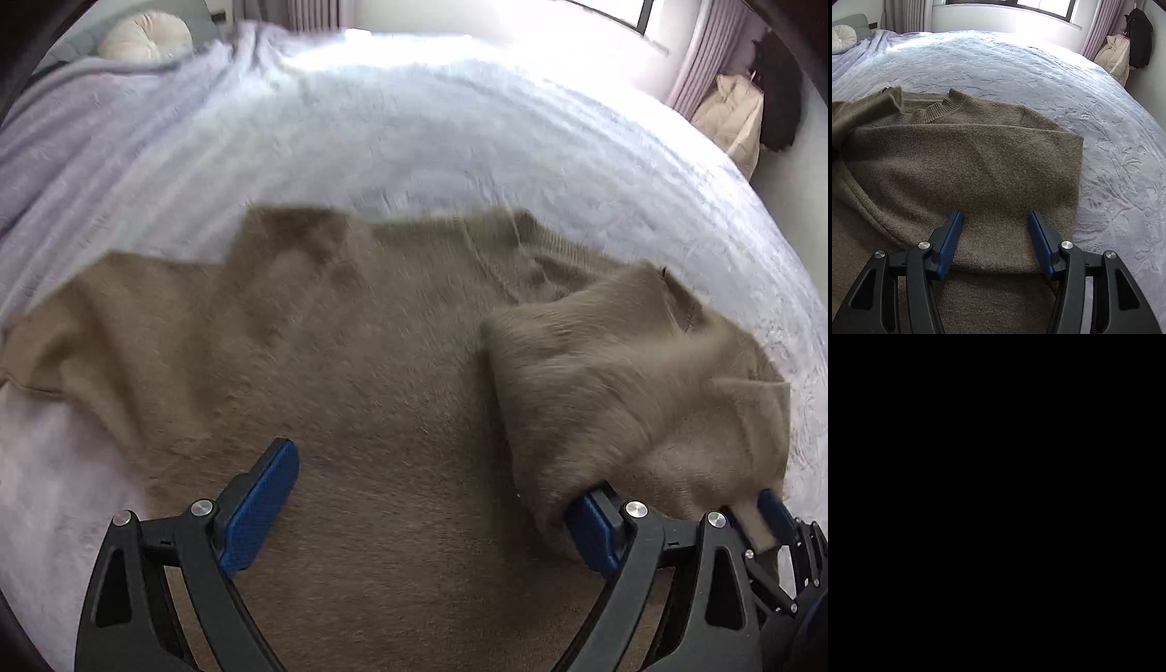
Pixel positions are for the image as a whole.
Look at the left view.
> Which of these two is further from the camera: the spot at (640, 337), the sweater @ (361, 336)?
sweater @ (361, 336)
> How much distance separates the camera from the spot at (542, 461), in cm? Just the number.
9
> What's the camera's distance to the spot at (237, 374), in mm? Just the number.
126
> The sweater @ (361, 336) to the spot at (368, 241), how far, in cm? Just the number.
6
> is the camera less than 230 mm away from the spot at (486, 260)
yes
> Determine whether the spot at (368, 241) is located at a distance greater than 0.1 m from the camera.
yes
